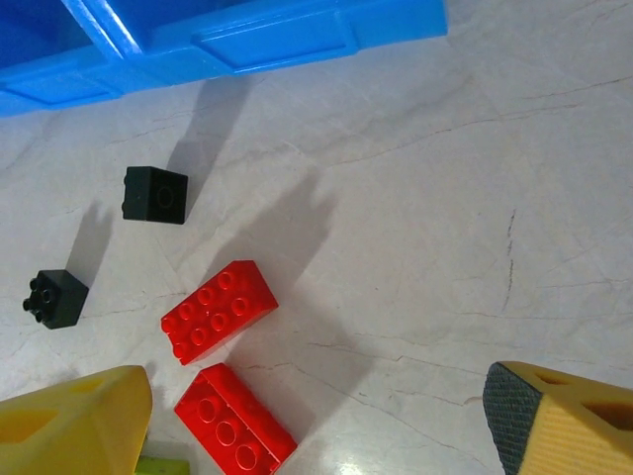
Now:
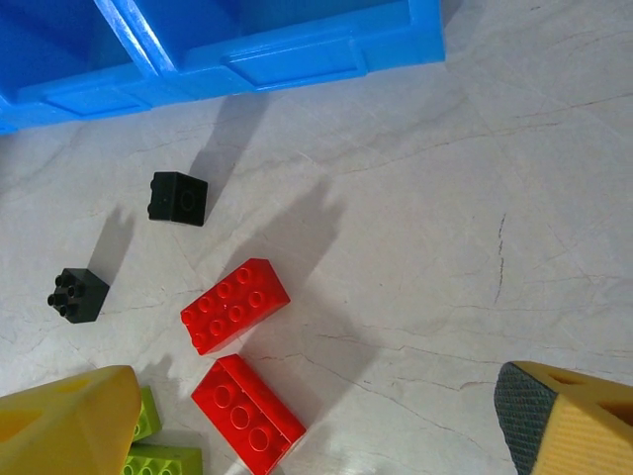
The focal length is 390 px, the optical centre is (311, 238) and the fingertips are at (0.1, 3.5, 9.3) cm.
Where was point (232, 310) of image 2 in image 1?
[215, 318]
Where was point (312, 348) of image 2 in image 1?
[302, 357]
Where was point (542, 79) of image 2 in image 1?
[559, 54]
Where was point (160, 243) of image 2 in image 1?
[140, 243]
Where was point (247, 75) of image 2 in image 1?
[223, 56]
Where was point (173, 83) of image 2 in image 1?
[141, 67]
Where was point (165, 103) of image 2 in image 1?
[136, 89]
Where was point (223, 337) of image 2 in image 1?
[206, 347]
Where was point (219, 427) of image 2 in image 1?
[203, 443]
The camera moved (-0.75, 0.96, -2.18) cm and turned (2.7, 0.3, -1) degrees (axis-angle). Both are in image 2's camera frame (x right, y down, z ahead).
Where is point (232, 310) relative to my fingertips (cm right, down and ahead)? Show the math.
Match in image 1: (215, 318)
Lens distortion: small
Without the rotation = (215, 318) rotated by (-2.7, -0.3, 1) degrees = (210, 336)
Disparity in y = 336 - 310 = 26 px
Pixels from centre = 336 - 238 = 98 px
Depth = (focal length * move down - pixels from centre * move ahead) / disparity = (390 * 0.96 - 98 * (-2.18)) / 26 = (374.4 - (-213.64)) / 26 = 588.04 / 26 = 22.6 cm
Right of the camera = (x - centre x) * depth / focal length = (232 - 311) * 22.6 / 390 = -4.6 cm
Down from the camera = (y - centre y) * depth / focal length = (310 - 238) * 22.6 / 390 = 4.2 cm
From the fingertips = (right, down, depth) - fingertips = (-4.6, 4.2, 22.6) - (0.1, 3.5, 9.3) = (-4.7, 0.7, 13.3) cm
Between the fingers? no
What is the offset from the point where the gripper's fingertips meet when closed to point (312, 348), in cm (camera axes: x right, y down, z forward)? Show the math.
Match in image 1: (302, 357)
Lens distortion: small
Without the rotation = (302, 357) rotated by (-2.7, -0.3, 1) degrees = (298, 377)
Disparity in y = 377 - 348 = 29 px
Pixels from centre = 377 - 238 = 139 px
Depth = (focal length * move down - pixels from centre * move ahead) / disparity = (390 * 0.96 - 139 * (-2.18)) / 29 = (374.4 - (-303.02)) / 29 = 677.42 / 29 = 23.4 cm
Right of the camera = (x - centre x) * depth / focal length = (312 - 311) * 23.4 / 390 = 0.1 cm
Down from the camera = (y - centre y) * depth / focal length = (348 - 238) * 23.4 / 390 = 6.6 cm
From the fingertips = (right, down, depth) - fingertips = (0.1, 6.6, 23.4) - (0.1, 3.5, 9.3) = (0.0, 3.1, 14.1) cm
Between the fingers? no
